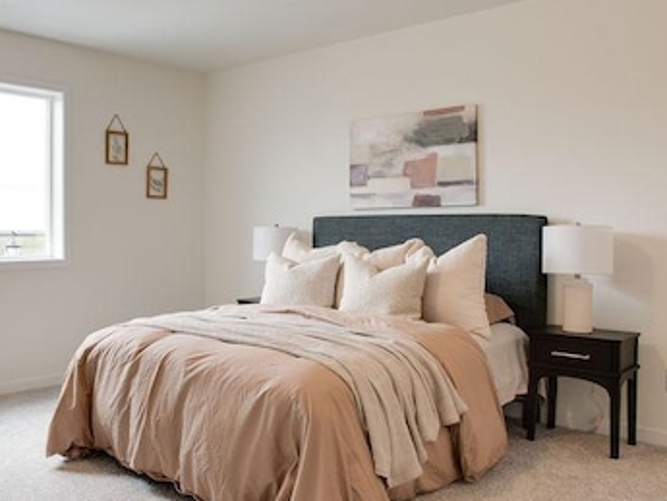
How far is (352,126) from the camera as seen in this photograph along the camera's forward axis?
476cm

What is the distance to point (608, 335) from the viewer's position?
3.55m

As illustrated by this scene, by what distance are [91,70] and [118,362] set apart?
2748 mm

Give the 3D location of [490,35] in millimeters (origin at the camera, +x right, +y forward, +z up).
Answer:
(946, 4176, 1326)

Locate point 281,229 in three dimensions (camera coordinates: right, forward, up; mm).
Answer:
(-398, 4837, 159)

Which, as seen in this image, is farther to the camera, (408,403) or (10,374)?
(10,374)

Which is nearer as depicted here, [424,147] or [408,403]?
[408,403]

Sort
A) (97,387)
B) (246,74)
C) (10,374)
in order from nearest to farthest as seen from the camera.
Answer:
(97,387) → (10,374) → (246,74)

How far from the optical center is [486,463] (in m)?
3.05

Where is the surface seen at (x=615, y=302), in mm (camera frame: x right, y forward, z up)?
(1524, 3834, -282)

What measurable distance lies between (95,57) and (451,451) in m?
3.77

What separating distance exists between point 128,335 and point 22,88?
7.67ft

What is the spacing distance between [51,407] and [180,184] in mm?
2233

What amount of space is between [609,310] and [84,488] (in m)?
2.89

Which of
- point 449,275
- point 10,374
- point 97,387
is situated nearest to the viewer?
point 97,387

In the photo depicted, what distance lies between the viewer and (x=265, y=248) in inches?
190

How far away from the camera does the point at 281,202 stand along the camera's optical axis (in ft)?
17.2

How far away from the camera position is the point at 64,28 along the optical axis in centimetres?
420

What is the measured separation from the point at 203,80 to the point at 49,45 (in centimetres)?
151

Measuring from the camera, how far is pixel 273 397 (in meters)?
2.40

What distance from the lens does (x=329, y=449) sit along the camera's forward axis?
2.28 metres

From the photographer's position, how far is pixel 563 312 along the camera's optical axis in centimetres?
377

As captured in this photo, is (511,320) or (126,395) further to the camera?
(511,320)
